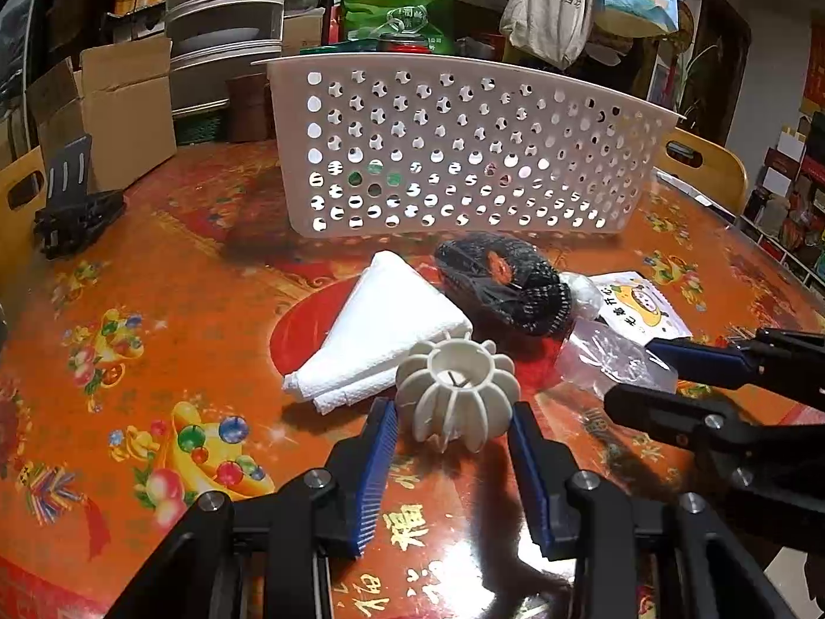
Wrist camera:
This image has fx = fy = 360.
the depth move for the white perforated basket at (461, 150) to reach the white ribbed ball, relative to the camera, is closer
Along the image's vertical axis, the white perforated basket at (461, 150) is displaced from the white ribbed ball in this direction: up.
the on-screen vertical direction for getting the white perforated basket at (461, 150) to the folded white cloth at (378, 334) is down
